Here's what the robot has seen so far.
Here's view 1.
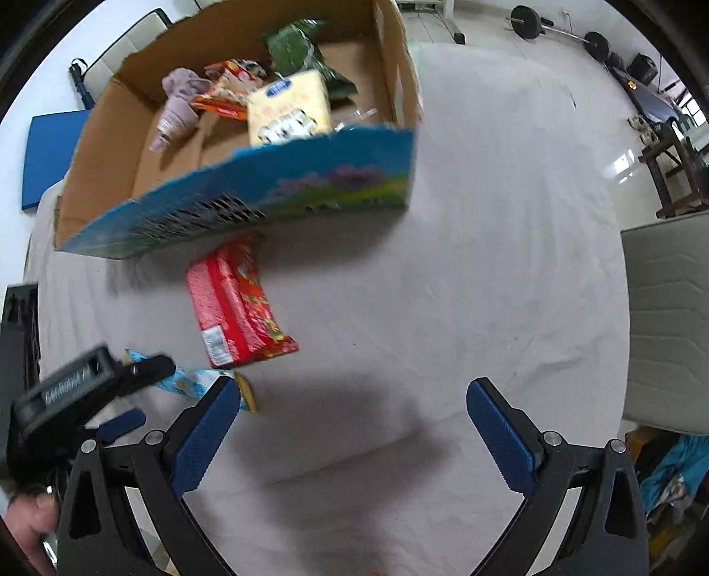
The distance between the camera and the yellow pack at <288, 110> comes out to fifteen centimetres.
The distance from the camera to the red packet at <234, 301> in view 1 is eighteen centimetres.
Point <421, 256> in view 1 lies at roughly eighteen centimetres from the camera.
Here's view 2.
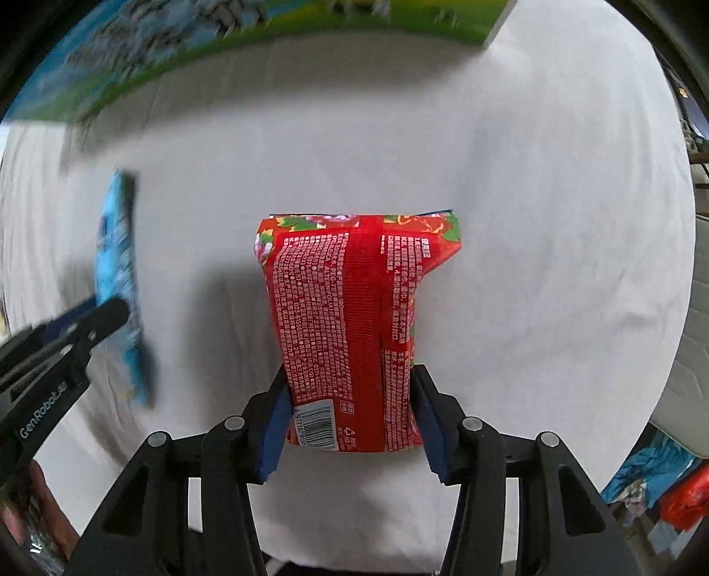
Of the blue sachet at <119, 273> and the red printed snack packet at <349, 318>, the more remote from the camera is the blue sachet.
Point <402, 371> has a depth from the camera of nine centimetres.
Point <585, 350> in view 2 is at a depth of nine centimetres.
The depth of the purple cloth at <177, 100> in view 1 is nineteen centimetres.
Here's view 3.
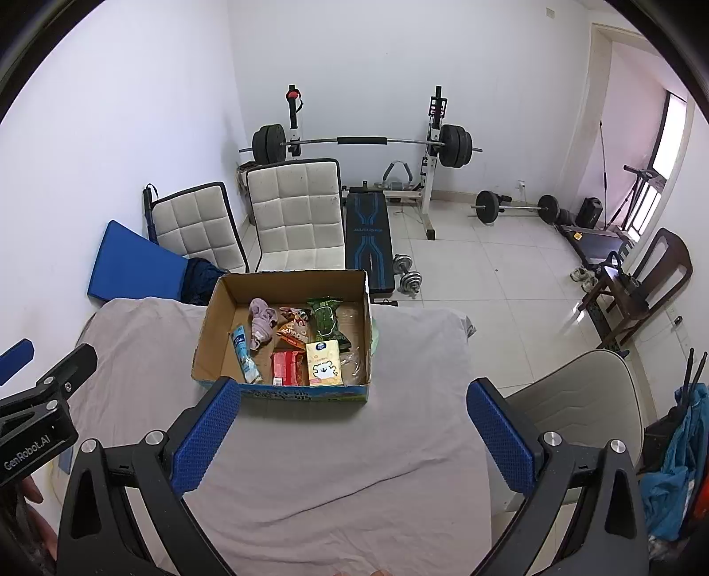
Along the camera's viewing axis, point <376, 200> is one hundred eighty-six centimetres out.
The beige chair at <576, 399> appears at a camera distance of forty-eight centimetres.
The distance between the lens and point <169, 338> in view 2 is twelve centimetres.
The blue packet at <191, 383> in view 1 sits twenty centimetres from the camera.
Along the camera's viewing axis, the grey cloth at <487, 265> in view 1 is eighteen centimetres out.
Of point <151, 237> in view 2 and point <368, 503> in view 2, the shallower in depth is point <151, 237> in view 2.
